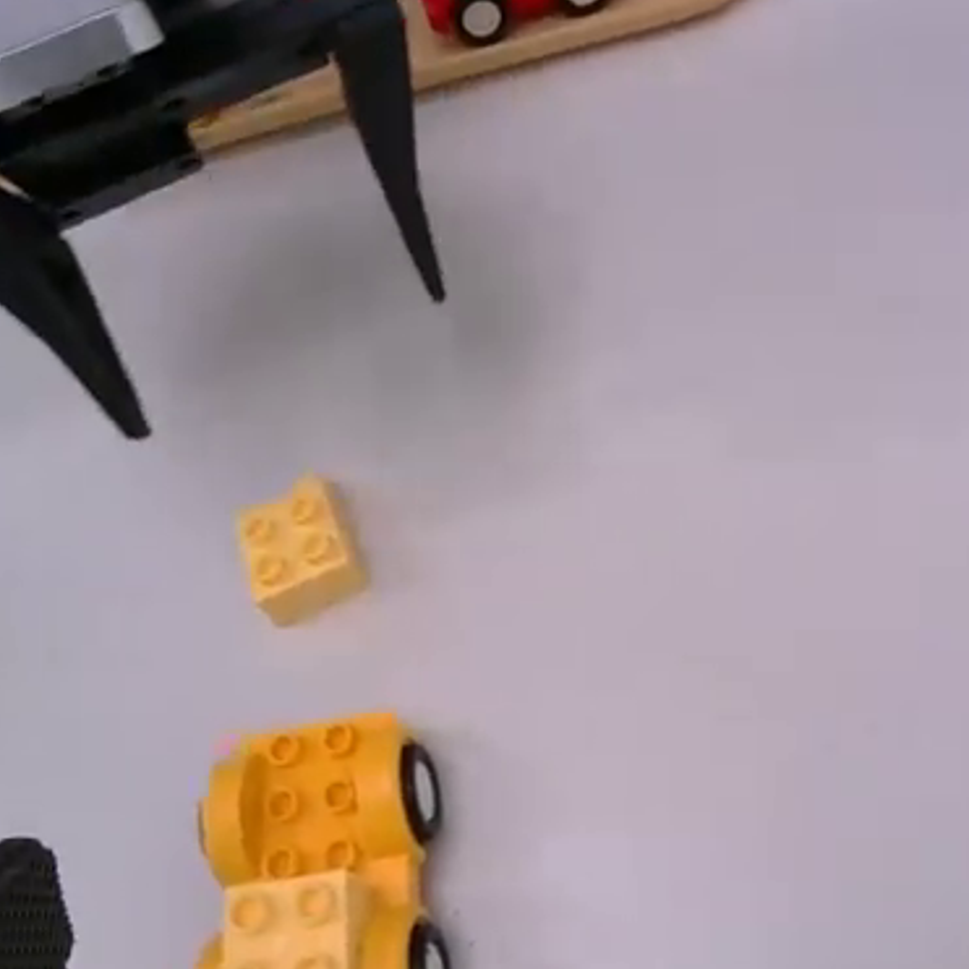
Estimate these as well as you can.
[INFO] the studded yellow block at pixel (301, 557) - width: 3 centimetres.
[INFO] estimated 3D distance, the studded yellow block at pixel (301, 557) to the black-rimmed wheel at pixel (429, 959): 13 centimetres.
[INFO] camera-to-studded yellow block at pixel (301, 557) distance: 32 centimetres.
